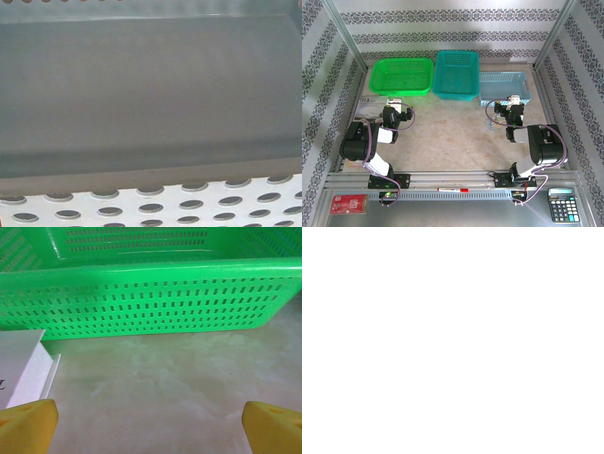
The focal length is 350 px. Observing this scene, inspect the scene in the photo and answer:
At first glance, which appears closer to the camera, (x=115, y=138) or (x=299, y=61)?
(x=115, y=138)

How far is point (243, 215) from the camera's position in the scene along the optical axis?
0.465 ft

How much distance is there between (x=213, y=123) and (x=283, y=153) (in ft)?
0.15

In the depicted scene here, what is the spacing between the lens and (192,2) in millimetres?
285

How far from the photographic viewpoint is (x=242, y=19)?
29.1cm

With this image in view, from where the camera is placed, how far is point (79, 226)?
138 mm

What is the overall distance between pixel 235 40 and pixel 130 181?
0.20 m

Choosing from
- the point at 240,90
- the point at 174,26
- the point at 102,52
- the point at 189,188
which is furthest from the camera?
the point at 174,26

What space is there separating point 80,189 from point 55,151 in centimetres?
10.6

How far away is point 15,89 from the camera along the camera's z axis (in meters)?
0.24

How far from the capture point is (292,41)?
272 millimetres

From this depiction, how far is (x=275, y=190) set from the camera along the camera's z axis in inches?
4.86

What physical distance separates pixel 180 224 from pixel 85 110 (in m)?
0.11

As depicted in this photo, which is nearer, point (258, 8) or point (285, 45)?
point (285, 45)

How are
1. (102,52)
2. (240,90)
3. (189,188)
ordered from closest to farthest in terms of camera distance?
(189,188), (240,90), (102,52)

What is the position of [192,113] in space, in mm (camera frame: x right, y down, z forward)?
(27, -1, 226)

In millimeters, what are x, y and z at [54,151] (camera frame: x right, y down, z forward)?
(-56, 22, 208)

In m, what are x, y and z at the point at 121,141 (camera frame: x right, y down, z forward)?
(-0.018, 0.016, 0.213)

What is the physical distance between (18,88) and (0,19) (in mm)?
82

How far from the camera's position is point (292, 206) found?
0.454 feet

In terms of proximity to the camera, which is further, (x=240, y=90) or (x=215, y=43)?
(x=215, y=43)

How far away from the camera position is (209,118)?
0.22 meters

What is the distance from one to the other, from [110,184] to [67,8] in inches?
8.36
